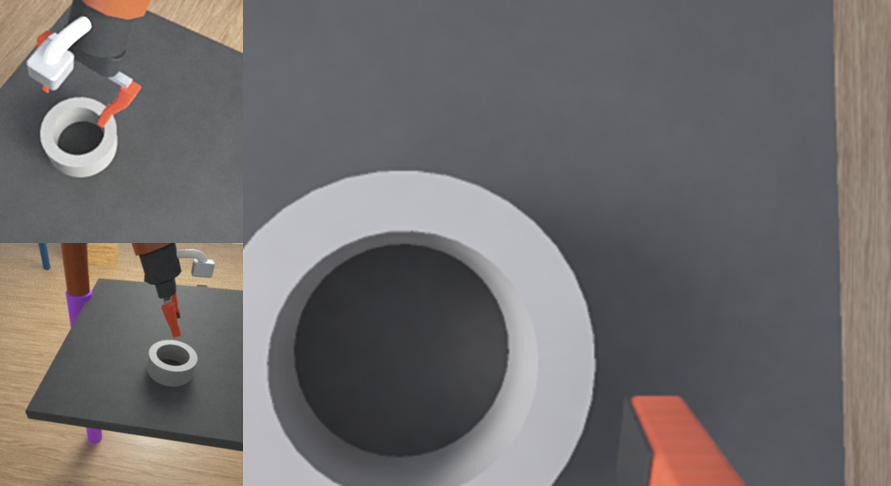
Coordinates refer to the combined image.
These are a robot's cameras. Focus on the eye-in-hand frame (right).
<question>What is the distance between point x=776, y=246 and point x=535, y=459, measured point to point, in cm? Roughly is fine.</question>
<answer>roughly 14 centimetres</answer>
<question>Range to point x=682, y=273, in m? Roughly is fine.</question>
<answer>roughly 0.25 metres</answer>
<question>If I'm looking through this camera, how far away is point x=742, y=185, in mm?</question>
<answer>roughly 261 millimetres</answer>
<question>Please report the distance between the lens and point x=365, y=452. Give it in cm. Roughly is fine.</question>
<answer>roughly 21 centimetres</answer>
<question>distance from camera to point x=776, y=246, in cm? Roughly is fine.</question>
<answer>roughly 26 centimetres</answer>
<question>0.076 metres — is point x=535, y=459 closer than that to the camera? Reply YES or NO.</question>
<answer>NO</answer>
